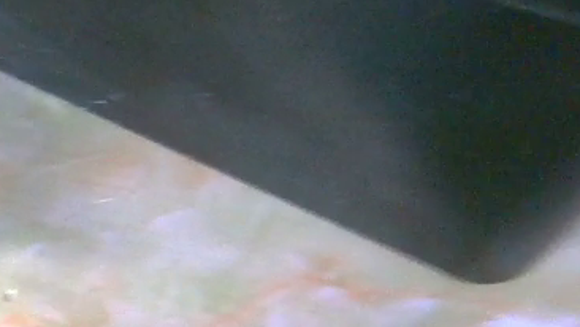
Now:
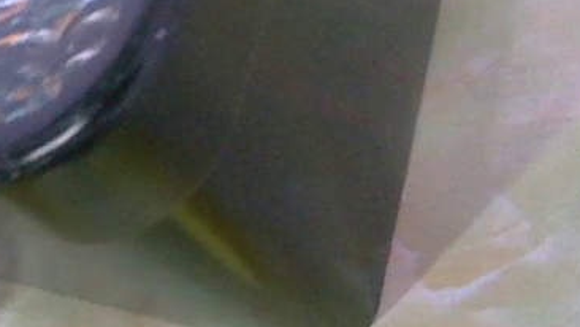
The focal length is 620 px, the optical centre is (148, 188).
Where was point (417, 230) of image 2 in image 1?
hidden
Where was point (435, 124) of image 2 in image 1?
hidden
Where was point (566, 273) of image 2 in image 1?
out of view
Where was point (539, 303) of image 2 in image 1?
out of view
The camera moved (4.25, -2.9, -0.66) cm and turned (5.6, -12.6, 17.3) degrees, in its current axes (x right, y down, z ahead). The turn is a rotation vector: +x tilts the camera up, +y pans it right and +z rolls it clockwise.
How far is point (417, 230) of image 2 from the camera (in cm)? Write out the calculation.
Same point in image 1: hidden, so can't triangulate
Depth by eye ≈ 11.4 cm
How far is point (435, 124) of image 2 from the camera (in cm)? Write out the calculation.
Same point in image 1: hidden, so can't triangulate
Depth by eye ≈ 12.1 cm
